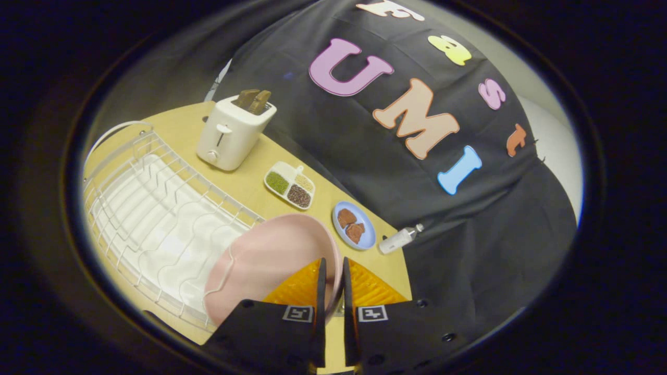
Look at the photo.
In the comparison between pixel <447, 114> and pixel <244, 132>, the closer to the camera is pixel <244, 132>.
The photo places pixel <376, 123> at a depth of 65.9 centimetres.
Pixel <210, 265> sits 19.8 centimetres from the camera.
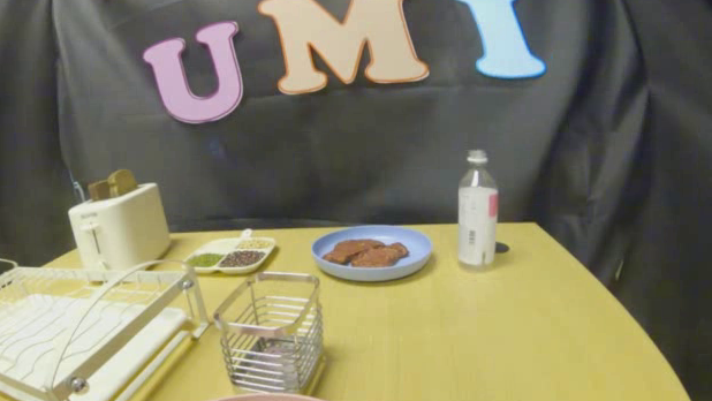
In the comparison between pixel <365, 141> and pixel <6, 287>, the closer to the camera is pixel <6, 287>.
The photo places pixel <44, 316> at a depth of 41.8 centimetres.
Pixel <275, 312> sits 46.0 centimetres from the camera.
